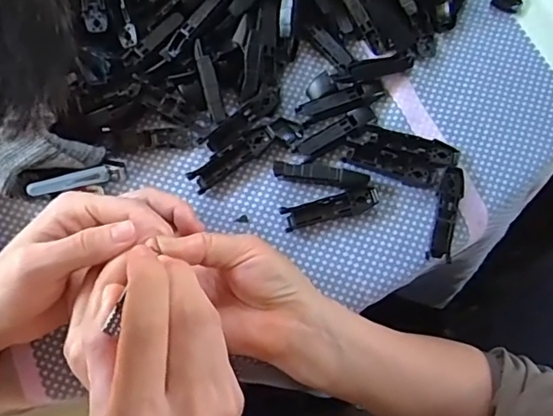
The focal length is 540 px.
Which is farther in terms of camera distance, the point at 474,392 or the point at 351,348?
the point at 474,392

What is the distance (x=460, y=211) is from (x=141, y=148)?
0.24 metres

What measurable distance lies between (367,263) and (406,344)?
0.06 meters

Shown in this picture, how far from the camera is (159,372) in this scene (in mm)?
231

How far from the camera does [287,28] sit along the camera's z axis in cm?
41.2

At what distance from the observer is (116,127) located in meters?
0.41

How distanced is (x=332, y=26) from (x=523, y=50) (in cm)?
15.4

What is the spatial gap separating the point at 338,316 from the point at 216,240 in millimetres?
92

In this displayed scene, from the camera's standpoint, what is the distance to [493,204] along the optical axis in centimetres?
38.3

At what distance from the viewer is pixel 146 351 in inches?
8.95

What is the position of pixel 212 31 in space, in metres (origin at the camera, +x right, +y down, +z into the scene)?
(-0.047, -0.132, 0.409)

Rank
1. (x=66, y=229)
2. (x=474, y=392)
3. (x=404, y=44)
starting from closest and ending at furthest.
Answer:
(x=66, y=229)
(x=474, y=392)
(x=404, y=44)

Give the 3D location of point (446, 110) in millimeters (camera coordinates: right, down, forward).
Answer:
(130, -75, 401)

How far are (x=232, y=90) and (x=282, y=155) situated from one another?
2.54 inches

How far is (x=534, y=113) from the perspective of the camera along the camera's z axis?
397mm

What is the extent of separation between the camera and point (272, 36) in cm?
41.3

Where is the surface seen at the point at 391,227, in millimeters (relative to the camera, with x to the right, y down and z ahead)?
(83, 14, 382)

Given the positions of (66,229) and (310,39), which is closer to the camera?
(66,229)

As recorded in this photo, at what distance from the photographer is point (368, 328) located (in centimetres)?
35.1

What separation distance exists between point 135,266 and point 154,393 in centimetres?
5.4

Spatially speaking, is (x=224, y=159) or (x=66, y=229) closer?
(x=66, y=229)

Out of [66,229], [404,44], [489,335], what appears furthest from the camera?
[489,335]

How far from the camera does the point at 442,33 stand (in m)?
0.42
